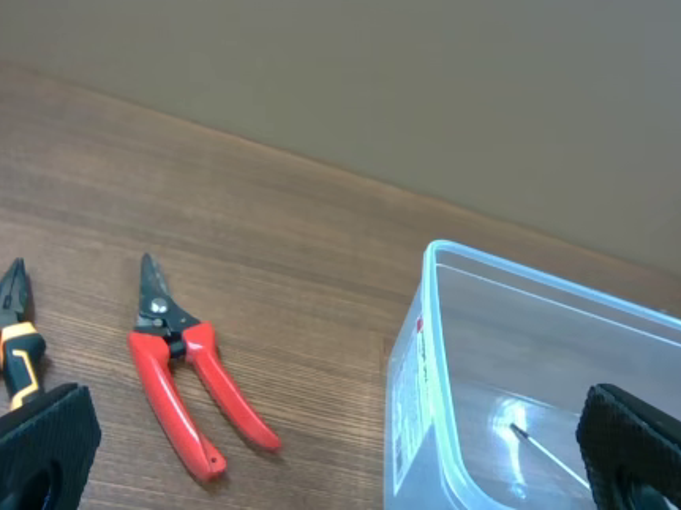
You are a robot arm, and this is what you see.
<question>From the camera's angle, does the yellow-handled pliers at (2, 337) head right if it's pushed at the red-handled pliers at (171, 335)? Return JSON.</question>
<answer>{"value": "yes"}</answer>
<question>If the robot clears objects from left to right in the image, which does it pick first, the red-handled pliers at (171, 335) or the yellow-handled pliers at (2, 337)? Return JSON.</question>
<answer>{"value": "the yellow-handled pliers"}</answer>
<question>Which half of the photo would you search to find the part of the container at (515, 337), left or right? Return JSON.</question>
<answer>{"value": "right"}</answer>
